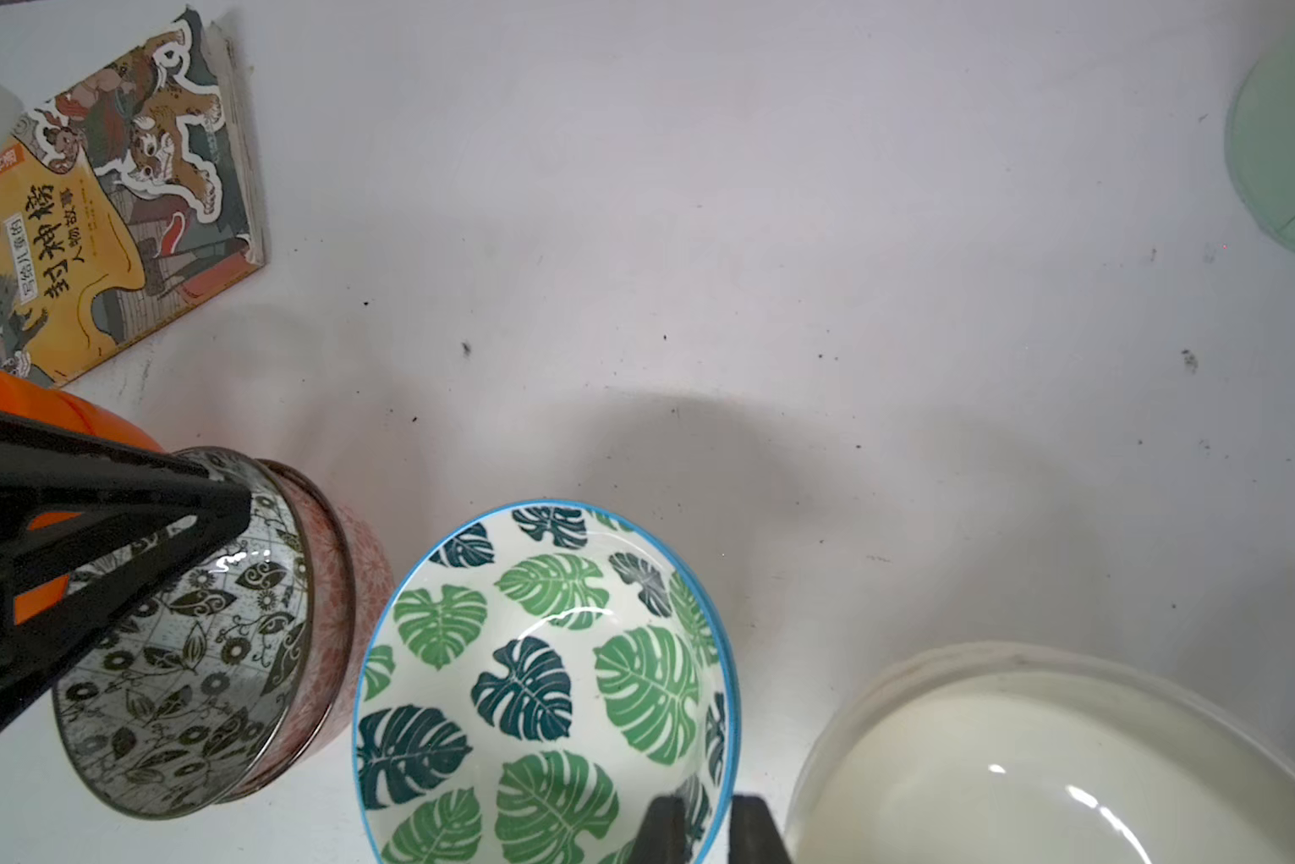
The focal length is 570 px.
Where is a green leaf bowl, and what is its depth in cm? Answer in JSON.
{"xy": [546, 694], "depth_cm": 21.3}
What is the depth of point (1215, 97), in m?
0.214
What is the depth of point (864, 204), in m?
0.240
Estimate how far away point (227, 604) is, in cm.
24.4
